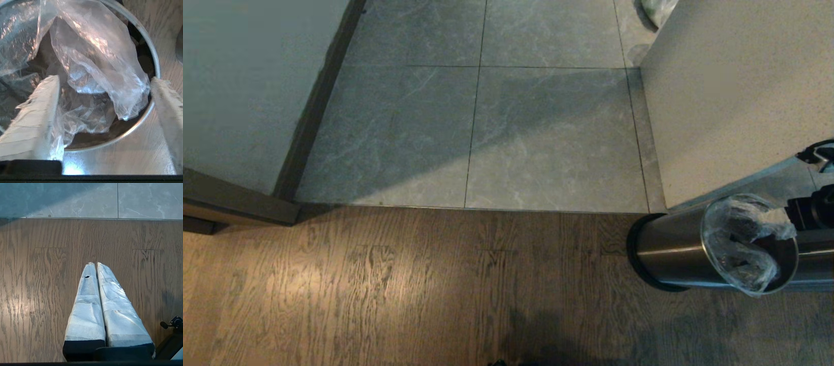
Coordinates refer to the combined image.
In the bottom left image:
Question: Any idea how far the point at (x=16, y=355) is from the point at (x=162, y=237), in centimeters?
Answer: 73.0 centimeters

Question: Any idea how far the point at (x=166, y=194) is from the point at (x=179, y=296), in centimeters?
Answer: 43.7 centimeters

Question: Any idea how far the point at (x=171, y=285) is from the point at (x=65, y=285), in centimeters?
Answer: 41.5 centimeters

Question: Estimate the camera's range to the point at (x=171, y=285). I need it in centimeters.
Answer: 66.4 centimeters

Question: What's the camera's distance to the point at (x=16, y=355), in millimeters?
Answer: 582 millimeters

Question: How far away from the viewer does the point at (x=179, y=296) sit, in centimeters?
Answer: 65.8 centimeters

